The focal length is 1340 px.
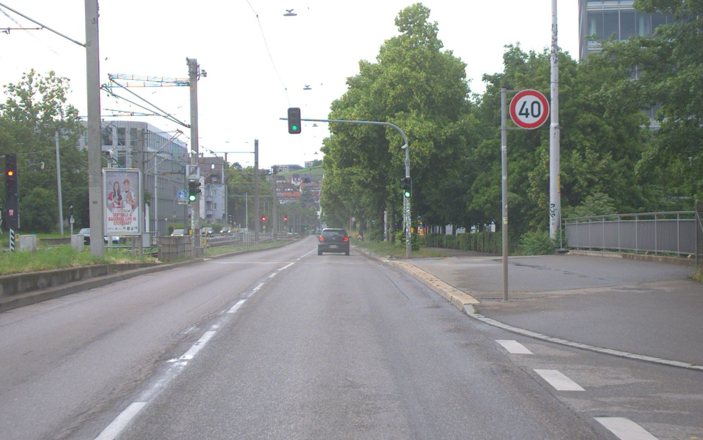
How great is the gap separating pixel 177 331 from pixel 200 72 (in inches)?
1533

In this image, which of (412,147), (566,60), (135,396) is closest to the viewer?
(135,396)

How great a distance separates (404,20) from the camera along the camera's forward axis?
61.6 m

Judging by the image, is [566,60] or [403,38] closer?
[566,60]

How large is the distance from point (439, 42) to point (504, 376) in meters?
50.4

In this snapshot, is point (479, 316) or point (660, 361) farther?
point (479, 316)

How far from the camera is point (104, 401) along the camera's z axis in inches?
409

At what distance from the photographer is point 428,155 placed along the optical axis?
57011 millimetres

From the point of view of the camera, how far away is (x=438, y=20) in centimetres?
6192

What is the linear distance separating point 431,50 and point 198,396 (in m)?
50.8

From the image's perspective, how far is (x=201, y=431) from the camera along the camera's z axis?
9252 mm

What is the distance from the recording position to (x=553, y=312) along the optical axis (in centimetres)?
1907

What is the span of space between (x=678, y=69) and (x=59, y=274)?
43.1ft

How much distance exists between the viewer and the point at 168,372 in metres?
12.2

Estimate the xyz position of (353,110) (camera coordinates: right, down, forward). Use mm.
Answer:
(89, -5088, 62807)

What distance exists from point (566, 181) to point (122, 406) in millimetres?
42662

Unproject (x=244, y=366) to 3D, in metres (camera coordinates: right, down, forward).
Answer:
(-1.04, 1.42, 13.01)

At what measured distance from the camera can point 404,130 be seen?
58.2 m

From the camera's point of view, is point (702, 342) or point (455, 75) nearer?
point (702, 342)

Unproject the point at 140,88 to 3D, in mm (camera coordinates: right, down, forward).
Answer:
(-8681, -5378, 54934)

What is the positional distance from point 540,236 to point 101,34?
25018 mm

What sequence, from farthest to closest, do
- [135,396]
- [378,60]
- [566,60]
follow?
[378,60]
[566,60]
[135,396]

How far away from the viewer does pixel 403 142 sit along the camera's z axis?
58.0m
